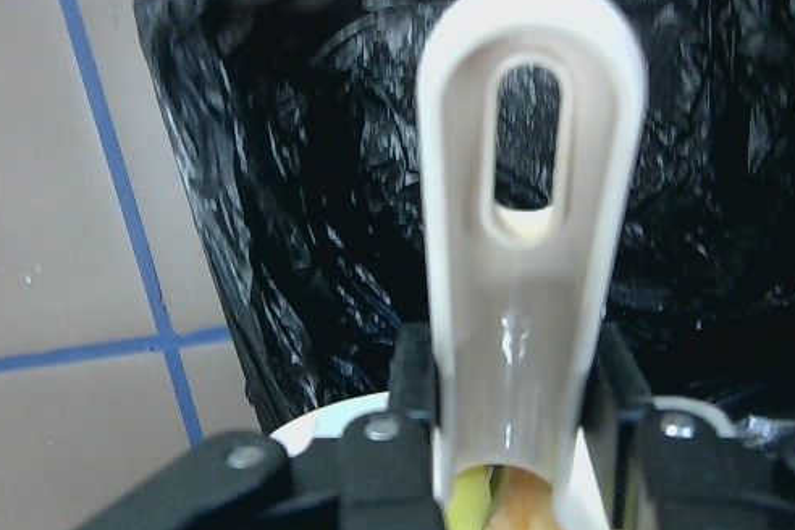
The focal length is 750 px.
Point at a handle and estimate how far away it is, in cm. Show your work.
Location: (517, 278)
Endpoints: (425, 228), (613, 260)
Size in pixels = sqrt((613 - 425)**2 + (260 - 228)**2) = 191 px
Real size ~ 3.3 cm
Distance from the camera = focal length * real size / size in pixels = 750 * 3.3 / 191 = 13.0 cm
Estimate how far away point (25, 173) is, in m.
0.468
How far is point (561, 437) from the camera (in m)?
0.153
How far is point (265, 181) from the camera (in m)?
0.380
